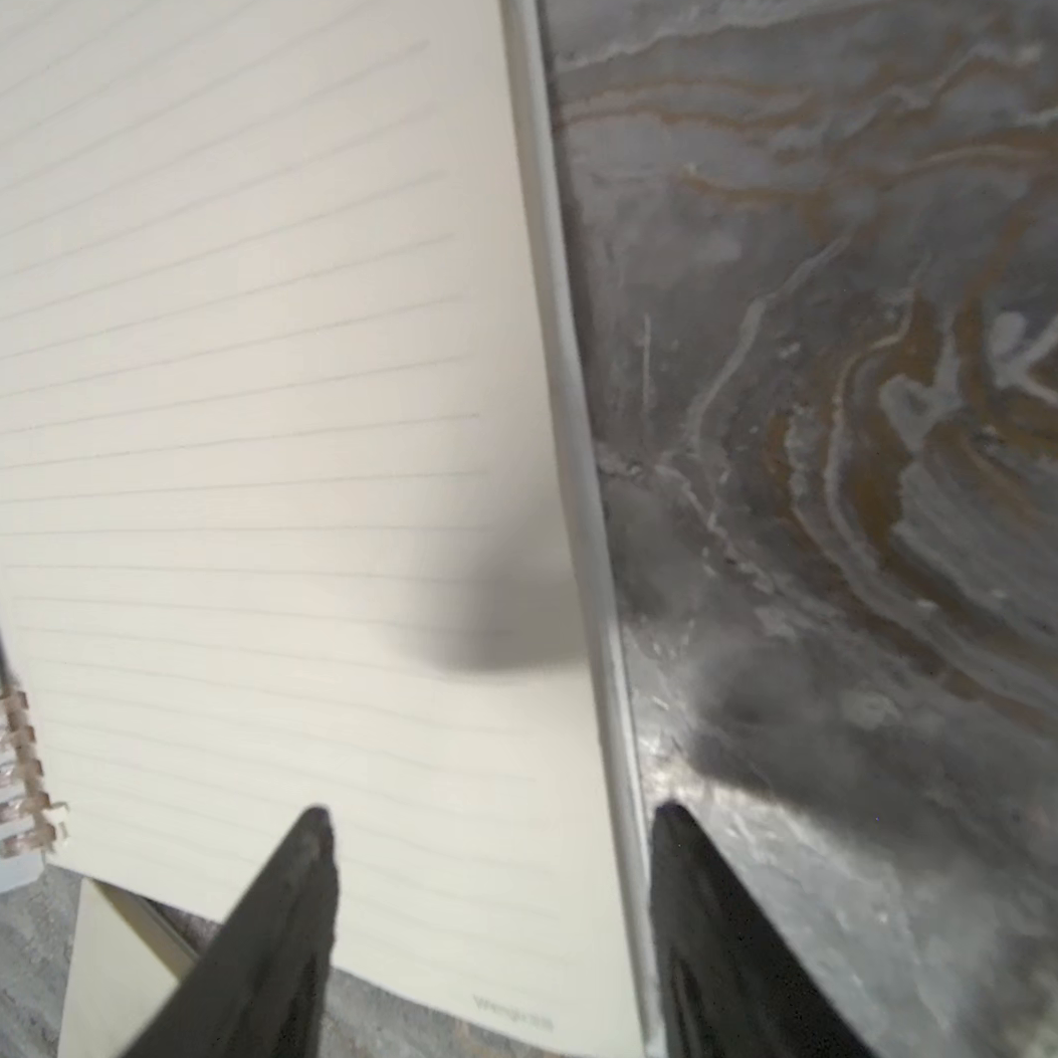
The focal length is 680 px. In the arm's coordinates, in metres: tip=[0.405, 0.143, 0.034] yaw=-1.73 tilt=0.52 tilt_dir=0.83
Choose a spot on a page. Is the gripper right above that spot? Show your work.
Page: at (176, 79)
Where the gripper would land: (566, 752)
Gap right in the image ≈ -0.073 m
Gap up in the image ≈ 0.108 m
Image right, in the arm's axes = (cos(yaw), sin(yaw)) = (cos(-1.73), sin(-1.73)) = (-0.159, -0.987)
Image up, in the arm's axes = (-sin(yaw), cos(yaw)) = (0.987, -0.159)
Move = gap right · image right + gap up · image up = -0.073 · (-0.159, -0.987) + 0.108 · (0.987, -0.159) = (0.118, 0.055) m
New position = tip + move = (0.405, 0.143) + (0.118, 0.055) = (0.523, 0.198) m
Length of the move = √(0.118² + 0.055²) = 0.130 m
Lined up (within 0.02 m)? 0.130 ≥ 0.02, so no
